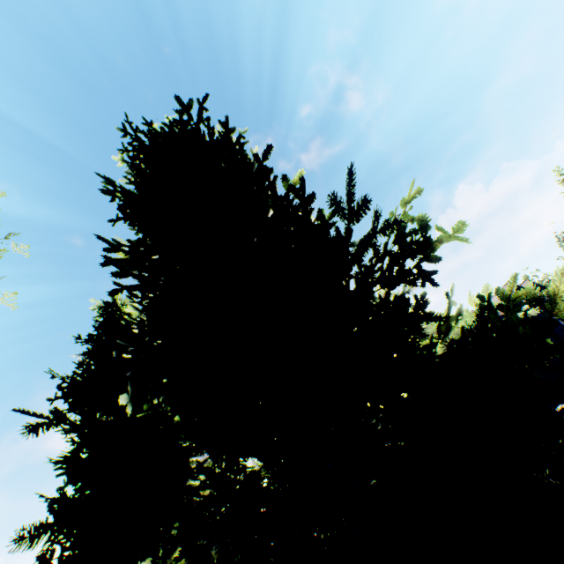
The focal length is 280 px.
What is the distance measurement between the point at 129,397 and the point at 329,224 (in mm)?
3454

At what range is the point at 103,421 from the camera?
8.44 metres

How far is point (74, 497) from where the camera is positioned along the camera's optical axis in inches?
68.0

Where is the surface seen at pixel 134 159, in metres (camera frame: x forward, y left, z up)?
(5.13, 2.69, 2.24)

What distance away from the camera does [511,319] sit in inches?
81.8

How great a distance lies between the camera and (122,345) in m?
2.91

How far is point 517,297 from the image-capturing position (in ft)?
6.79

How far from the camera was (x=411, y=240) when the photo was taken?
266 centimetres

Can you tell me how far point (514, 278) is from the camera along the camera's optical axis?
214 cm

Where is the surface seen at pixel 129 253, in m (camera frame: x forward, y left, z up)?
(4.37, 2.36, 0.44)

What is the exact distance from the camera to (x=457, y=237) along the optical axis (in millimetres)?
2531

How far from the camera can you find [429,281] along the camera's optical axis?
253cm

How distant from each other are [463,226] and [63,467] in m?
3.36

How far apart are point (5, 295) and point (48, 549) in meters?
12.7

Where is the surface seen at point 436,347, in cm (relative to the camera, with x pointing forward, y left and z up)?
(334, -183, -78)

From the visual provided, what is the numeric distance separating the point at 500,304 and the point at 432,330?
0.79m
